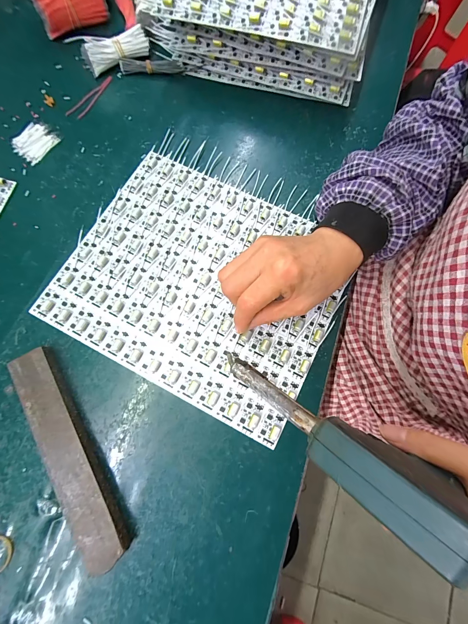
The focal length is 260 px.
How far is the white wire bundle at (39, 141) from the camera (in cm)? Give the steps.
Edge pixels: (19, 156), (48, 127)
True size ~ 5.3 cm
Size in the image = sqrt((48 - 19)**2 + (156 - 127)**2) = 41 px
Distance = focal length * true size / size in the image = 260 * 5.3 / 41 = 33.6 cm
